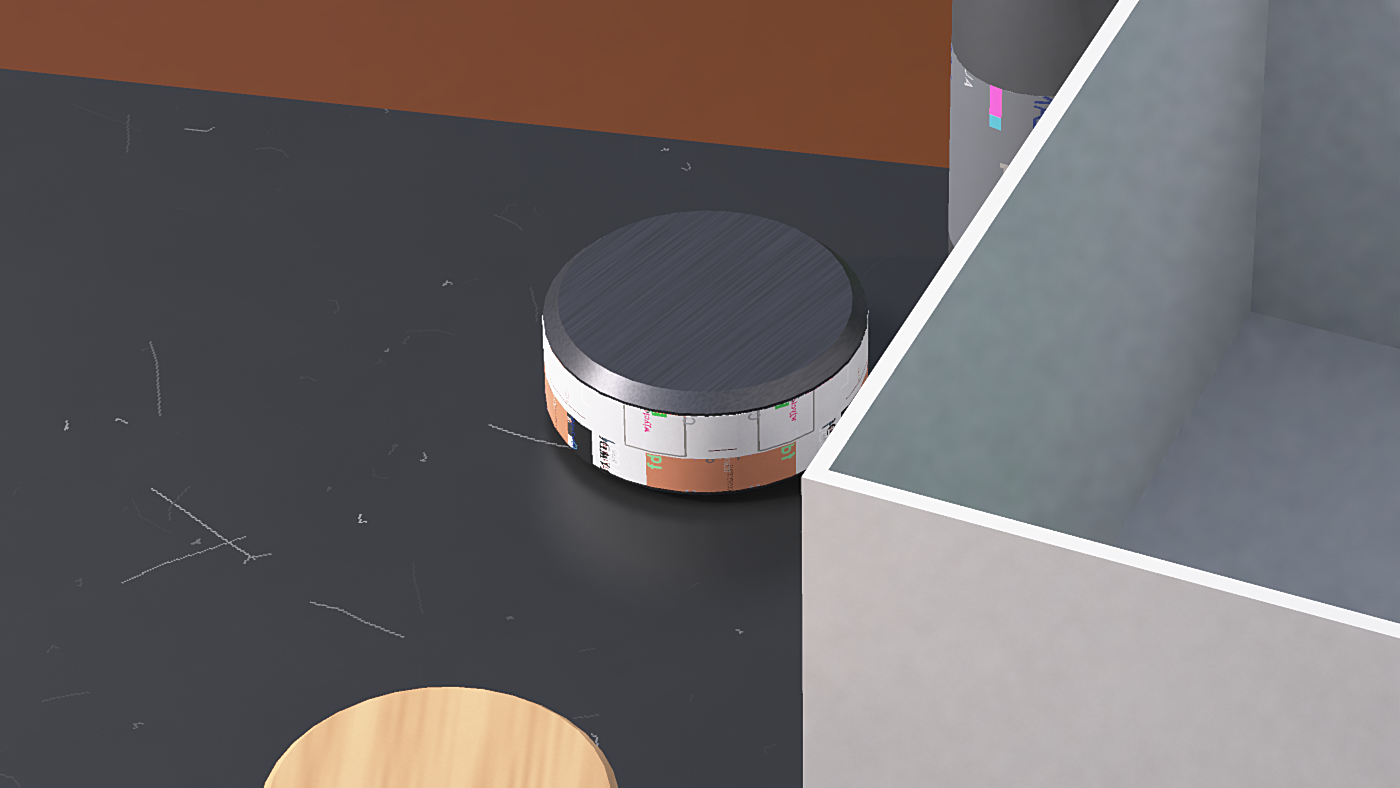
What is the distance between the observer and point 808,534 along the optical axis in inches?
47.81

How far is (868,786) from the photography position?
1.25 m

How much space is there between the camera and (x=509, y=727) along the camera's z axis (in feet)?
4.11

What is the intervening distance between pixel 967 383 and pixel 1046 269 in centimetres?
5.0

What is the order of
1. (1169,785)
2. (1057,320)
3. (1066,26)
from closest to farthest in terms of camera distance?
1. (1169,785)
2. (1057,320)
3. (1066,26)

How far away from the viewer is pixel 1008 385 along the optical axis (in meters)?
1.32

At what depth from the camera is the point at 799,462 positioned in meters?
1.46

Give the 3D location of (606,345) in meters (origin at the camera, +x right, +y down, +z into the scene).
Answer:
(-0.024, -0.013, 1.459)

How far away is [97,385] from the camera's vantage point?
4.939ft

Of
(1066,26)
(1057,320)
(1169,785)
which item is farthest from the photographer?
(1066,26)

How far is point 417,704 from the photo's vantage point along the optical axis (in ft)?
4.13

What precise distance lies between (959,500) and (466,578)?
183mm

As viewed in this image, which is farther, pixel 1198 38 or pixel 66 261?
pixel 66 261

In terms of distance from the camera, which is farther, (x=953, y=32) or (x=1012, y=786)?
(x=953, y=32)

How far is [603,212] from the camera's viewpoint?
1562 mm

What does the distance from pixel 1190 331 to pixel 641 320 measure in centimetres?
14.2

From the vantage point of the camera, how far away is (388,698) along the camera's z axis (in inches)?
49.58

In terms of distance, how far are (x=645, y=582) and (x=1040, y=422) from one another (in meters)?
0.14

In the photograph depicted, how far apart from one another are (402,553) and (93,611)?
0.08 metres

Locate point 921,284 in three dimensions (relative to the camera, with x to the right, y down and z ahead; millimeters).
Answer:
(60, -30, 1534)

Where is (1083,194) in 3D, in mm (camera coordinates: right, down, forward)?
(91, -47, 1338)

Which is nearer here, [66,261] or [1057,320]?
[1057,320]

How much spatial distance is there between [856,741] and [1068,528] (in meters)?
0.17
